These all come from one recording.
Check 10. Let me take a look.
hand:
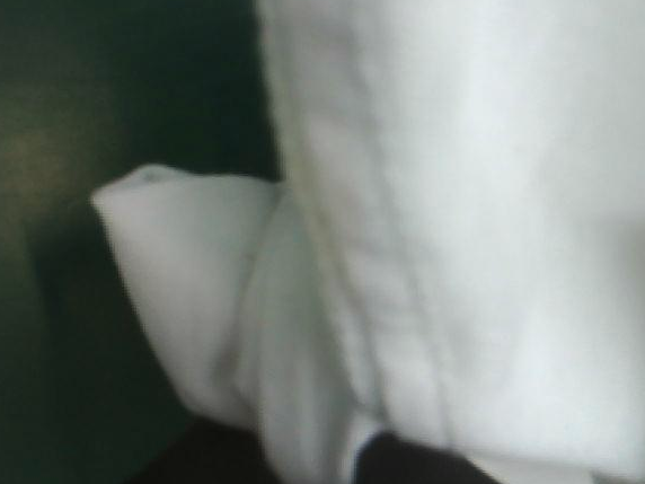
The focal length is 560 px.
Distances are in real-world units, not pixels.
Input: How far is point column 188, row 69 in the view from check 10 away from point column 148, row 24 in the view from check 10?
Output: 0.009 metres
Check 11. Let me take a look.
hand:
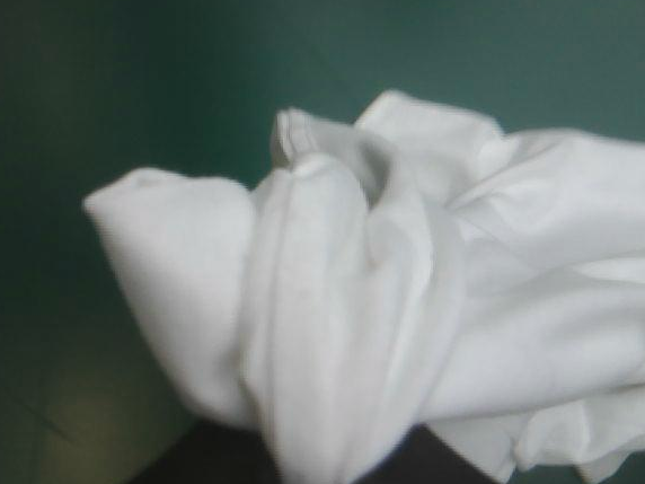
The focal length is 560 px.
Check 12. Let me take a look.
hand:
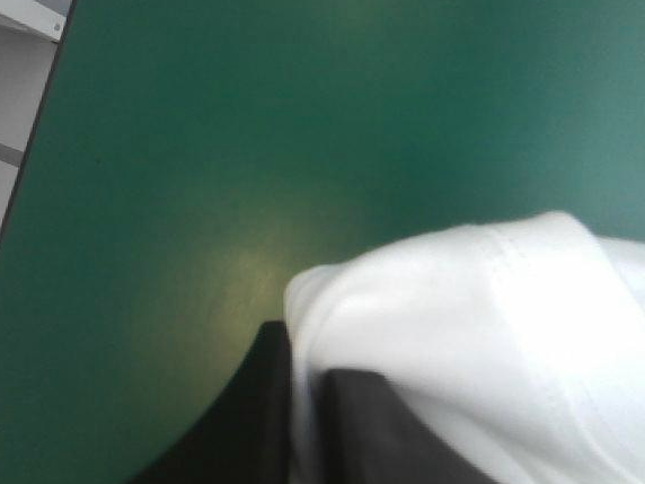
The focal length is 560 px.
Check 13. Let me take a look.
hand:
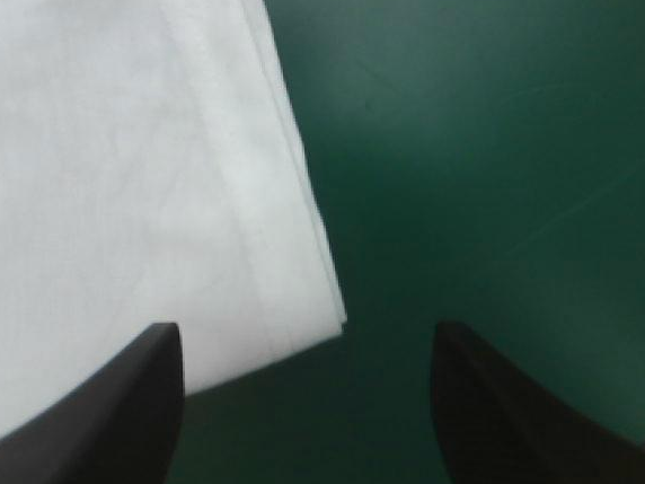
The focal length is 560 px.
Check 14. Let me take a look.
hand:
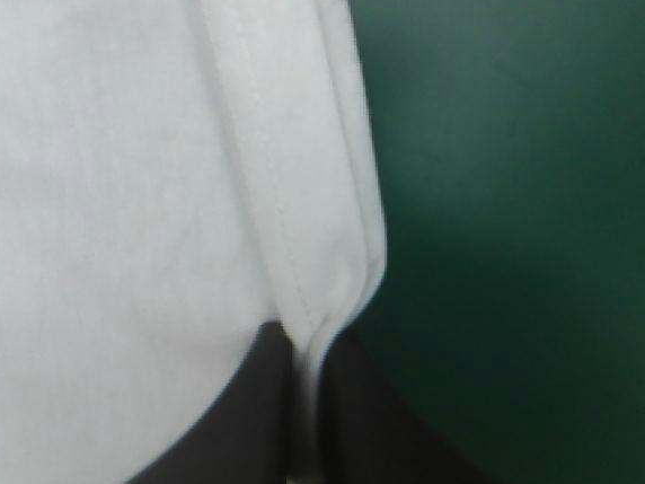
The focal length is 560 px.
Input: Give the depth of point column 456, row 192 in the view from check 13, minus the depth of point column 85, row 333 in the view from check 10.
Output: 0.059 metres
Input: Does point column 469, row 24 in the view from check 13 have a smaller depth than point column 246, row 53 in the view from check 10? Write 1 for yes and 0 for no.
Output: 0
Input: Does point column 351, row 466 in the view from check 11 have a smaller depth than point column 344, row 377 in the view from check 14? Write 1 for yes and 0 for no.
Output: 1
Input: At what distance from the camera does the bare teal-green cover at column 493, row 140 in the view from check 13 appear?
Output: 0.169 metres
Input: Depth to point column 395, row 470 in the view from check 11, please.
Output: 0.068 metres
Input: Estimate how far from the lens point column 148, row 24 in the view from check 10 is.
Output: 0.091 metres
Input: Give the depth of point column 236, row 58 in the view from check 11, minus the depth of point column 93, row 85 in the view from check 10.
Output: 0.279 metres
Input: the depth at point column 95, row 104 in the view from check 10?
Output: 0.095 metres
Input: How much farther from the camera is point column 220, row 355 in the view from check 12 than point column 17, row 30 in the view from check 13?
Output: 0.045 metres
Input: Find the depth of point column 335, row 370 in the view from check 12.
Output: 0.095 metres
